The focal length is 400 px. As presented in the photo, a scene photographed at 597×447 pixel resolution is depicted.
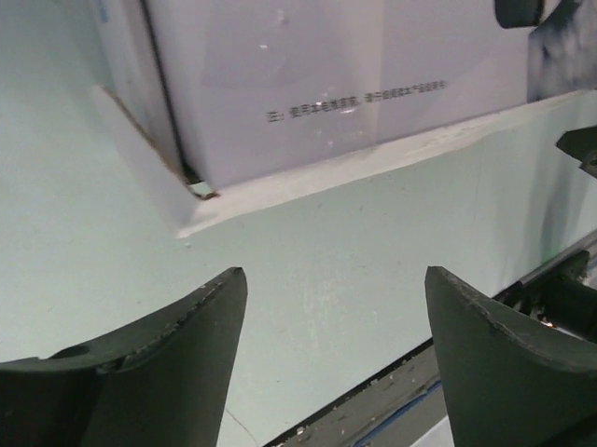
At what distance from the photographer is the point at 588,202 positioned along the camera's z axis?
49.1 centimetres

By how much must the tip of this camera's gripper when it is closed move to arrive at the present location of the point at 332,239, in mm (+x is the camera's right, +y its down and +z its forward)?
(9, -8, 120)

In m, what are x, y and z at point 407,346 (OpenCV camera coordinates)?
(0.099, 0.113, 0.356)

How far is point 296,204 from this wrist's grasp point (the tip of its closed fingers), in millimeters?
101

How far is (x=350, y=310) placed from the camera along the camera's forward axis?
0.982 feet

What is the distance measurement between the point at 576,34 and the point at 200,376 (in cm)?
25.6

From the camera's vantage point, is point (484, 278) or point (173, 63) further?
point (484, 278)

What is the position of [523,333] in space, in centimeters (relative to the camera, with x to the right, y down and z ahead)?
(4.5, 2.2, 7.6)

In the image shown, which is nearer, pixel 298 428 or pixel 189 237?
pixel 189 237

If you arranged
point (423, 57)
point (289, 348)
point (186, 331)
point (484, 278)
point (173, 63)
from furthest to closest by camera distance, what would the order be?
point (484, 278) → point (289, 348) → point (423, 57) → point (173, 63) → point (186, 331)

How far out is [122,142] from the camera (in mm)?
178

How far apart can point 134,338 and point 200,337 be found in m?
0.019

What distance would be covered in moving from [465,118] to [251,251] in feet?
0.446

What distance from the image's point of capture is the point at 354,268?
11.32 inches

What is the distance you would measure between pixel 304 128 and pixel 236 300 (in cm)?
6.0

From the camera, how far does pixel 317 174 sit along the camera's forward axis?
14.4 centimetres

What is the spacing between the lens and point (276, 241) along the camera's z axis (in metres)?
0.245

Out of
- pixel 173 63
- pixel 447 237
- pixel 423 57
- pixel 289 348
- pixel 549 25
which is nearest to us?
pixel 173 63

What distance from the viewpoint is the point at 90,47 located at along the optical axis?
167mm

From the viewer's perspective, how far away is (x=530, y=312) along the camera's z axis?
0.455m

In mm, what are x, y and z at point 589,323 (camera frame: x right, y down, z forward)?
(332, 115, 424)

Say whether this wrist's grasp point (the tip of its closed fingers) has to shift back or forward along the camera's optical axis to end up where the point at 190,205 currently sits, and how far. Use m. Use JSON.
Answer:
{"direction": "back", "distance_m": 0.025}

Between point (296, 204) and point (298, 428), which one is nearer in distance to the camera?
point (296, 204)

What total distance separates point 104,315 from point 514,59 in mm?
234

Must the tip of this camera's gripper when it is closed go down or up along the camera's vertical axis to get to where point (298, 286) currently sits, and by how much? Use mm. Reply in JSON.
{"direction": "down", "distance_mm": 22}

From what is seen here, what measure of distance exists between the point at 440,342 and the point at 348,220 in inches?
6.15

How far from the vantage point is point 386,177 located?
0.910 ft
